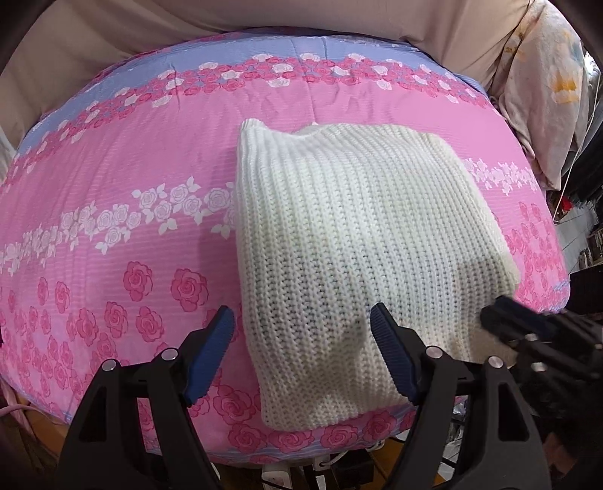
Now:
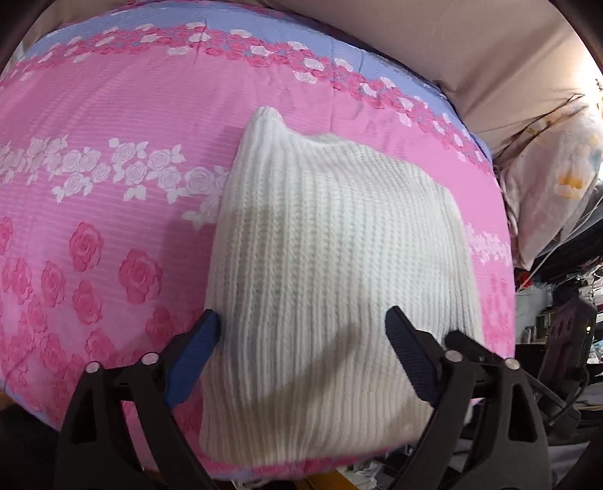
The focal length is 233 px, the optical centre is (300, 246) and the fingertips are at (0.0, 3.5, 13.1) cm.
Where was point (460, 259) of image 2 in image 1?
[468, 198]
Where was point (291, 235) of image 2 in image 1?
[287, 219]
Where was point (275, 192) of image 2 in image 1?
[266, 185]
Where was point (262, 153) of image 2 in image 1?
[250, 159]
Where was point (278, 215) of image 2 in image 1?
[273, 206]
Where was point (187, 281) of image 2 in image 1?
[229, 281]
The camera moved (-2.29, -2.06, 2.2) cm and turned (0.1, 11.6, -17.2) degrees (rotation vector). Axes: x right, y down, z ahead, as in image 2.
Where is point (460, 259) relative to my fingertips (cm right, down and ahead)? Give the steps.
Match in image 1: (468, 198)
Lens distortion: too large to triangulate
Depth by eye ~ 17.6 cm
Right of the camera ~ 14.6 cm
Down from the camera ~ 1.2 cm
Offset = (right, down, depth) - fingertips = (14.6, 1.2, 17.6) - (0.0, 3.5, 13.1) = (14.6, -2.3, 4.5) cm
If I closed now, would that point be between the fingertips? no
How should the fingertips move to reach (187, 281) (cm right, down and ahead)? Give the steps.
Match in image 1: (229, 281)
Lens distortion: too large to triangulate
Depth by eye ~ 15.4 cm
Right of the camera ~ -8.2 cm
Down from the camera ~ 2.6 cm
Offset = (right, down, depth) - fingertips = (-8.2, 2.6, 15.4) - (0.0, 3.5, 13.1) = (-8.2, -0.9, 2.3) cm
If I closed now, would that point be between the fingertips? no
